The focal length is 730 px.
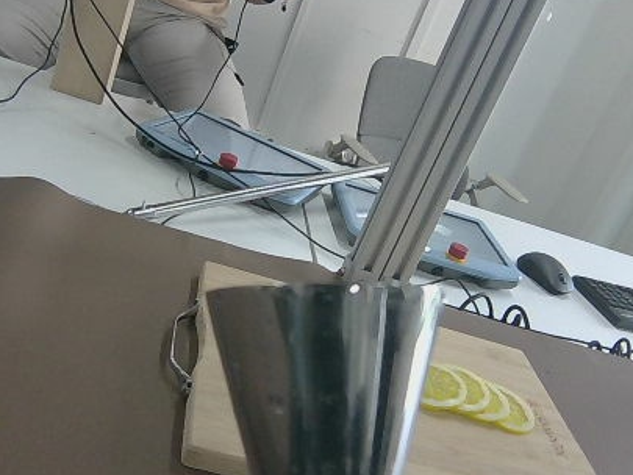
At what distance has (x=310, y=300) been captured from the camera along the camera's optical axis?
123 mm

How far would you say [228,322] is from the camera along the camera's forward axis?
13.1 cm

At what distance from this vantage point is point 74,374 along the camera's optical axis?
48.9cm

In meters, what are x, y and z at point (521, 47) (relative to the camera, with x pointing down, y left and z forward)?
(-0.171, -0.183, 0.656)

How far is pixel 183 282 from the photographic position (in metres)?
0.645

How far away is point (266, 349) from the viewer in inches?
4.94

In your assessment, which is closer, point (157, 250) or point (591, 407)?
point (157, 250)

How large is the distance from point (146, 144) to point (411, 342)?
1088 mm

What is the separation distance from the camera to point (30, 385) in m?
0.465

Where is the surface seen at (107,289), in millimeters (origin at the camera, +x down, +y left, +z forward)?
(43, 171, 588)

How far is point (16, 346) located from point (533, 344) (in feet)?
1.767

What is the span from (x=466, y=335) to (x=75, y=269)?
1.221ft

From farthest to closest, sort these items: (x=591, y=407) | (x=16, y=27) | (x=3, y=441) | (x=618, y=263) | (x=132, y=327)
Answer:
(x=618, y=263)
(x=16, y=27)
(x=591, y=407)
(x=132, y=327)
(x=3, y=441)

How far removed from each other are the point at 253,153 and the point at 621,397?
687 mm

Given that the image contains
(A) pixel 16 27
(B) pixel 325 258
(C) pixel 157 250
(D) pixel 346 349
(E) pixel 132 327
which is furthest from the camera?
(A) pixel 16 27

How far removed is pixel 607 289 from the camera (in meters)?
1.315

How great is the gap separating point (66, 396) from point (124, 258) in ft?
0.630

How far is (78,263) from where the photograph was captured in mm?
606

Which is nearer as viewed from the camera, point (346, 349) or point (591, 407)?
point (346, 349)

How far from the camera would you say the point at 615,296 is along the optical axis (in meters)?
1.306

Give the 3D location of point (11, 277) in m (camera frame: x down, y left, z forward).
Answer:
(0.031, 0.236, 0.554)

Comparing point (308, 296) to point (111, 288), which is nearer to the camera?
point (308, 296)

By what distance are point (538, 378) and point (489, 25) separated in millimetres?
345
